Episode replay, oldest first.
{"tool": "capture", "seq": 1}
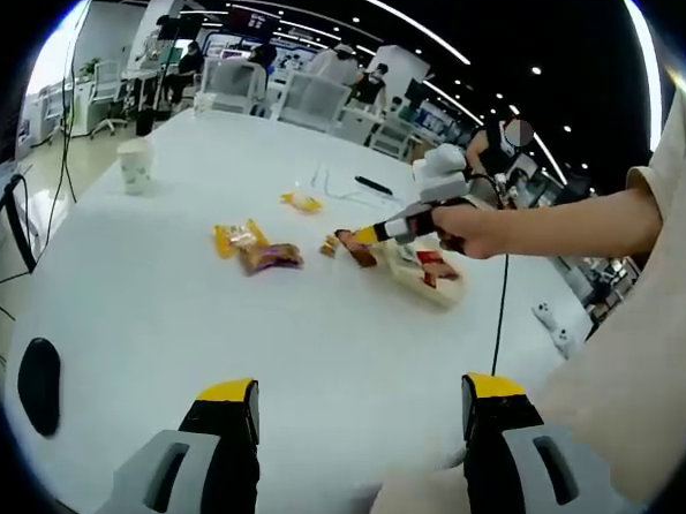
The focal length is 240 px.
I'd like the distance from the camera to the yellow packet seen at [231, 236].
It's roughly 310 millimeters from the lens.
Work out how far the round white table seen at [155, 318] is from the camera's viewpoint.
198 millimeters.
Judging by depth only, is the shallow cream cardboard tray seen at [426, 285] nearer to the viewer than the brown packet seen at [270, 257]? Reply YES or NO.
NO
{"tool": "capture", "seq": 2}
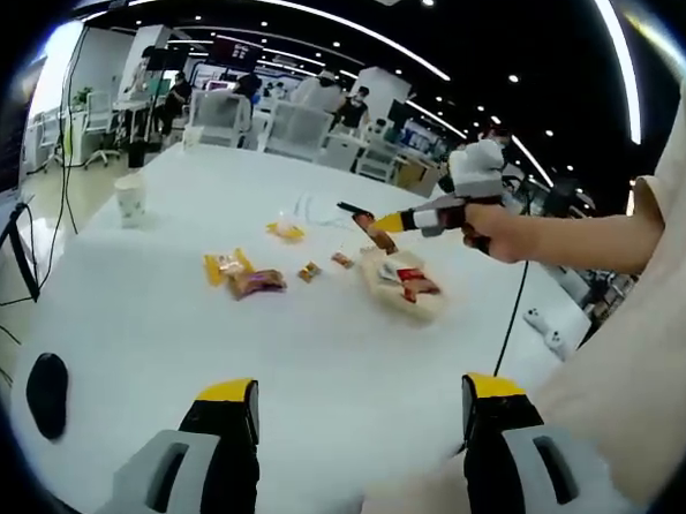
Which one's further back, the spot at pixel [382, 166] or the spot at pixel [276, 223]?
The spot at pixel [382, 166].
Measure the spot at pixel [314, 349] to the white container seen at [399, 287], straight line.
Close to 234 millimeters.
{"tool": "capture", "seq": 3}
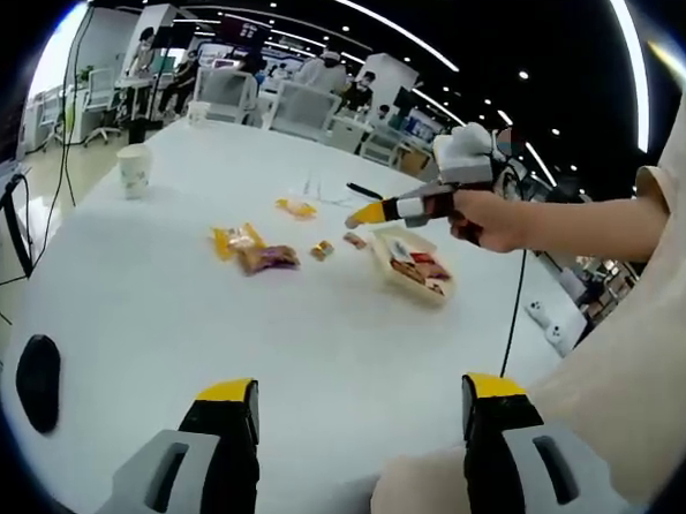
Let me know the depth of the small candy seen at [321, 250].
Close to 401 millimeters.
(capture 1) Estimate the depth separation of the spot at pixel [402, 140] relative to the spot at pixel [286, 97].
Roughly 1541 millimeters farther from the camera.
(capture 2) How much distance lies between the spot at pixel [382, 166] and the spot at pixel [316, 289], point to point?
About 3114 millimeters apart.
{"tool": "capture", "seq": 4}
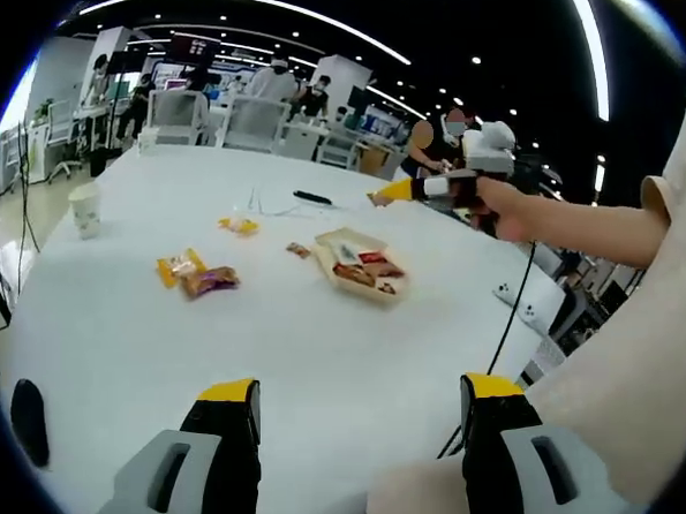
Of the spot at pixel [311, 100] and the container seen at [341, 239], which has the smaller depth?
The container seen at [341, 239], I think.
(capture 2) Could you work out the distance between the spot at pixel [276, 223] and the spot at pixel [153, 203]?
The distance is about 300 millimeters.
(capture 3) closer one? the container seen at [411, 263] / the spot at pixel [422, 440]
Pretty sure it's the spot at pixel [422, 440].
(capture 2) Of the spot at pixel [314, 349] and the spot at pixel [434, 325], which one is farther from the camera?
The spot at pixel [434, 325].
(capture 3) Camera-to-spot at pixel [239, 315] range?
255 millimeters, roughly.
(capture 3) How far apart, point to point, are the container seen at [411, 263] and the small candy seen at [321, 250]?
About 190 millimeters apart.
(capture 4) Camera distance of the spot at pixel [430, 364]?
340 millimeters or so.
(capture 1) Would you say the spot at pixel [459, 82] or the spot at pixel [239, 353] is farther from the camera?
My answer is the spot at pixel [459, 82].
